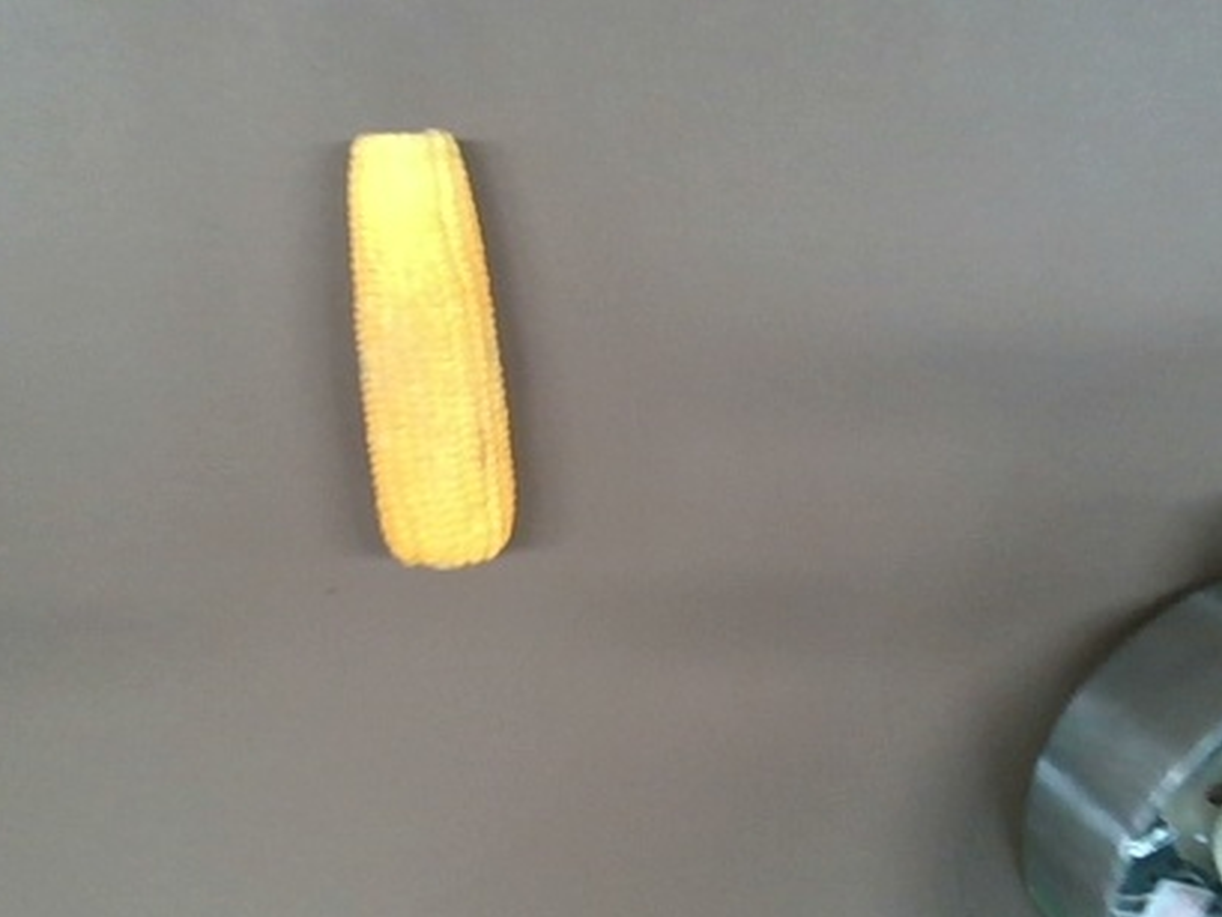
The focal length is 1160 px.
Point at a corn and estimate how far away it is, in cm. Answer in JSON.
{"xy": [425, 309], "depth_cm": 39.2}
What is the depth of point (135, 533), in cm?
45.8
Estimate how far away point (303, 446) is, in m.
0.450
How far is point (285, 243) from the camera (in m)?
0.424
